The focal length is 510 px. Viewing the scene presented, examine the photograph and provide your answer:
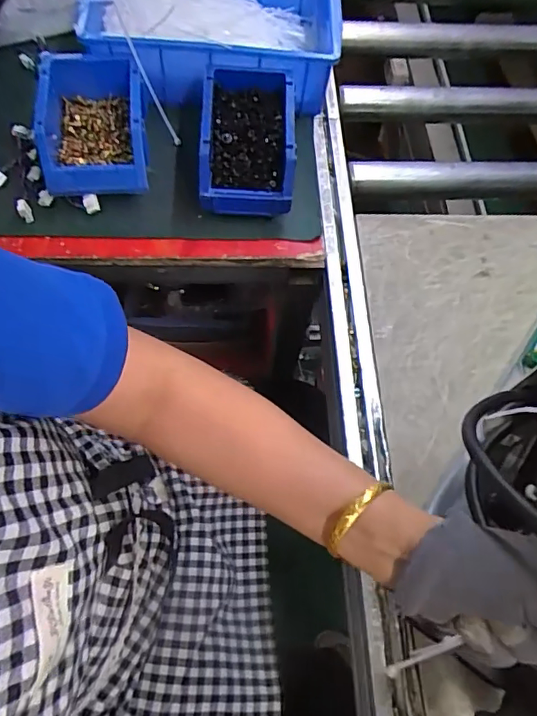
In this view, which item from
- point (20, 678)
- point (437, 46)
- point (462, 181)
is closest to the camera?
point (20, 678)

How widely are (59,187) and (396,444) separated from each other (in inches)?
17.67

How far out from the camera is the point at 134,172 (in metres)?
0.549

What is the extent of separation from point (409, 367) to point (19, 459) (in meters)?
0.384

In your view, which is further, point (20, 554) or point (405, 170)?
point (405, 170)

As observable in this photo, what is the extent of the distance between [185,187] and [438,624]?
20.00 inches

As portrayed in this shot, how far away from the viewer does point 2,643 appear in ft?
0.871

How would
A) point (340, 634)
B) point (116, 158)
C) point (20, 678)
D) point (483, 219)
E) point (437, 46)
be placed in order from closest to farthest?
point (20, 678)
point (116, 158)
point (483, 219)
point (437, 46)
point (340, 634)

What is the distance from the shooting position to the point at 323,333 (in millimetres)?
1213

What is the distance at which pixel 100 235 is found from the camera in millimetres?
566

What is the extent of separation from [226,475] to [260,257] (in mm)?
275

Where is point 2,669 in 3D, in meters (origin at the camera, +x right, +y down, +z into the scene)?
(-0.138, 0.162, 0.263)

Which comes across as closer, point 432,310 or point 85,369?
point 85,369

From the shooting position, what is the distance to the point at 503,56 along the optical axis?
2.775 feet

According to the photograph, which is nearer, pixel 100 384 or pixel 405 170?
pixel 100 384

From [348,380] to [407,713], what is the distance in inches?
11.53

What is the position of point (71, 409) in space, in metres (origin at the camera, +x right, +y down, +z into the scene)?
(-0.126, 0.033, 0.324)

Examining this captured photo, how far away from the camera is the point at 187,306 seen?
0.849 metres

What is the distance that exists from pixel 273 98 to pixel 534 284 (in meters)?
0.371

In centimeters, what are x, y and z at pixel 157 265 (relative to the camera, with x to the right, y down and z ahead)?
(-12.3, -10.2, 56.1)

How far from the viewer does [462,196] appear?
699mm

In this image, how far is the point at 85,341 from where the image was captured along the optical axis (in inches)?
12.30

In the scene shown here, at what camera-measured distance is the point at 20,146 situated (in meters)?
0.588
